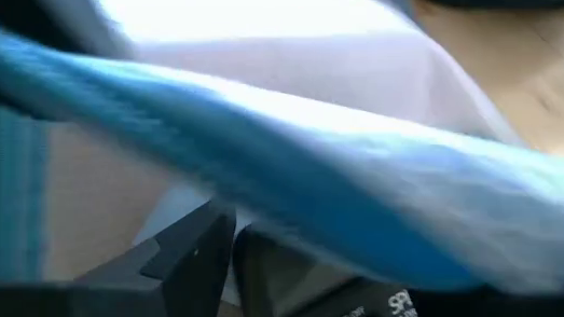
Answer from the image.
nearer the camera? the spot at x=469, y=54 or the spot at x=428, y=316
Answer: The spot at x=428, y=316.
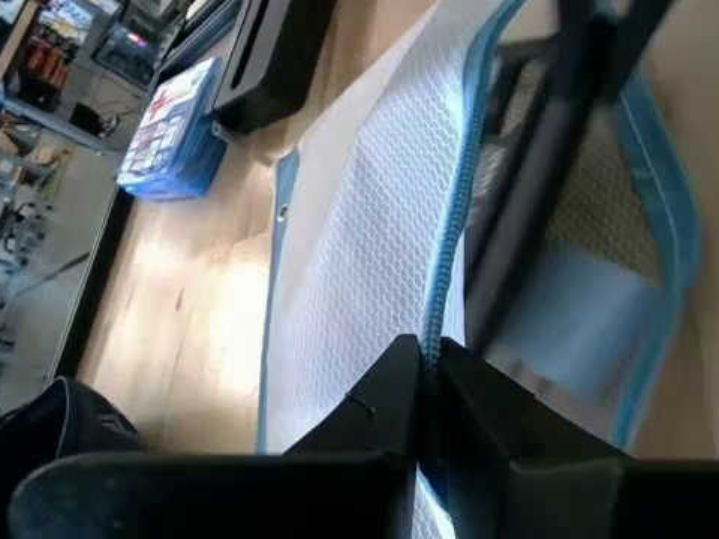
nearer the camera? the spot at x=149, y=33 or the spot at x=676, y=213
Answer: The spot at x=676, y=213.
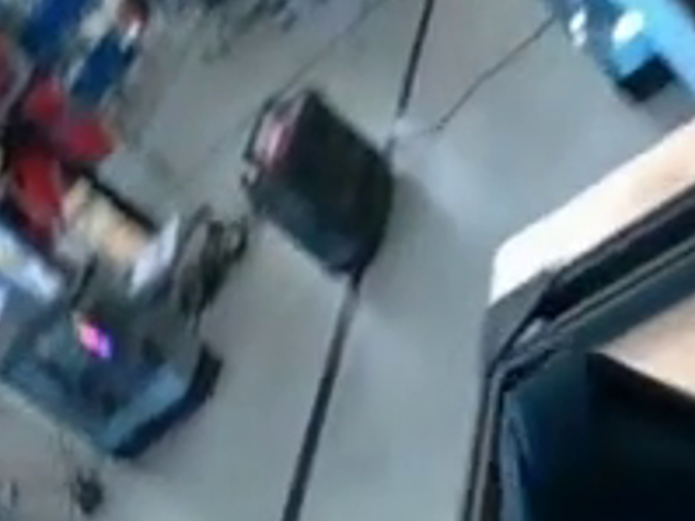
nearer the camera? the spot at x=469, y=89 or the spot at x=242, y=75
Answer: The spot at x=469, y=89.
